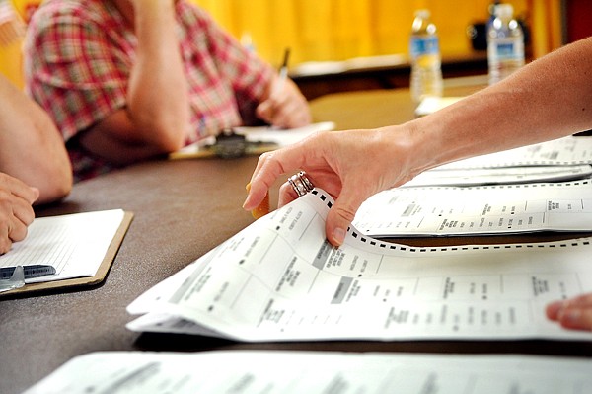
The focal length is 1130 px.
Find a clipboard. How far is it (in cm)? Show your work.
Pixel: (248, 141)
Endpoints: (169, 155), (334, 125)
Apparent size = √((334 − 169)² + (155 − 125)²) = 168 px
Actual size ≈ 27.7 cm
Depth = focal length × actual size ÷ apparent size = 1130 × 27.7 ÷ 168 = 186.3 cm
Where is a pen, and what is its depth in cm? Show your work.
Pixel: (283, 71)
Endpoints: (279, 92), (288, 47)
Apparent size = √((288 − 279)² + (92 − 47)²) = 46 px
Actual size ≈ 9.1 cm
Depth = focal length × actual size ÷ apparent size = 1130 × 9.1 ÷ 46 = 223.5 cm
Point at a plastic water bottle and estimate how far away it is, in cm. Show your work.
Pixel: (424, 58)
Endpoints: (422, 10), (426, 96)
Apparent size = √((426 − 422)² + (96 − 10)²) = 86 px
Actual size ≈ 18.3 cm
Depth = focal length × actual size ÷ apparent size = 1130 × 18.3 ÷ 86 = 240.5 cm
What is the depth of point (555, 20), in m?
3.207
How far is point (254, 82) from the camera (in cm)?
237.5
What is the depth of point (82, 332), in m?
1.134
